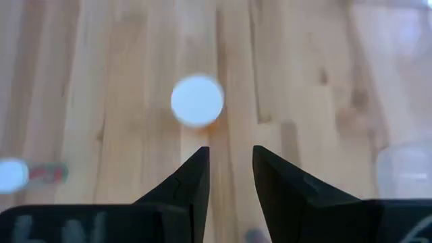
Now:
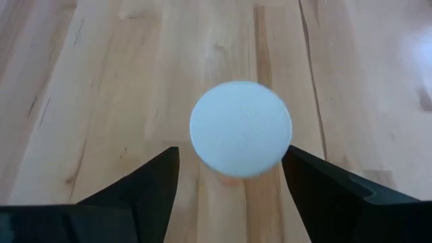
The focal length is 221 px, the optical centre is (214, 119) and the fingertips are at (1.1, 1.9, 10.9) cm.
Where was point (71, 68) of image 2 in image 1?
[86, 63]
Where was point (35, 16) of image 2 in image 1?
[49, 20]
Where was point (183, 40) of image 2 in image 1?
[165, 36]
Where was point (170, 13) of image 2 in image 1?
[154, 14]
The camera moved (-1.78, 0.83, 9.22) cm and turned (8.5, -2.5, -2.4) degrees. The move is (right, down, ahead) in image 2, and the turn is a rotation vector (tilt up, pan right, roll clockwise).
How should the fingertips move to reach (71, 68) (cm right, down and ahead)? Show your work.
Same point in image 1: (86, 63)
Lens distortion: small
With the camera's turn undone = (86, 63) rotated by (-8.5, 2.5, 2.4) degrees = (103, 93)
Disparity in x = 103 - 71 = 32 px
Pixels from centre = 103 - 214 = -111 px
Depth = (focal length · move right - pixels from centre · move ahead) / disparity = (221 · (-1.78) - (-111) · 9.22) / 32 = (-393.38 - (-1023.42)) / 32 = 630.04 / 32 = 19.7 cm
Right of the camera = (x - centre x) · depth / focal length = (71 - 214) · 19.7 / 221 = -12.7 cm
Down from the camera = (y - centre y) · depth / focal length = (68 - 119) · 19.7 / 221 = -4.5 cm
Offset = (right, down, depth) - fingertips = (-12.7, -4.5, 19.7) - (1.1, 1.9, 10.9) = (-13.8, -6.4, 8.8) cm
If I closed now, would that point be between the fingertips? no
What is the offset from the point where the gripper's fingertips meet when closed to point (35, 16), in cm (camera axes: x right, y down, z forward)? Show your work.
Same point in image 1: (49, 20)
Lens distortion: small
With the camera's turn undone = (49, 20) rotated by (-8.5, 2.5, 2.4) degrees = (75, 53)
Disparity in x = 75 - 35 = 40 px
Pixels from centre = 75 - 214 = -139 px
Depth = (focal length · move right - pixels from centre · move ahead) / disparity = (221 · (-1.78) - (-139) · 9.22) / 40 = (-393.38 - (-1281.58)) / 40 = 888.2 / 40 = 22.2 cm
Right of the camera ≈ -18.2 cm
Down from the camera ≈ -10.5 cm
Offset = (right, down, depth) - fingertips = (-18.2, -10.5, 22.2) - (1.1, 1.9, 10.9) = (-19.3, -12.4, 11.3) cm
If I closed now, would that point be between the fingertips? no
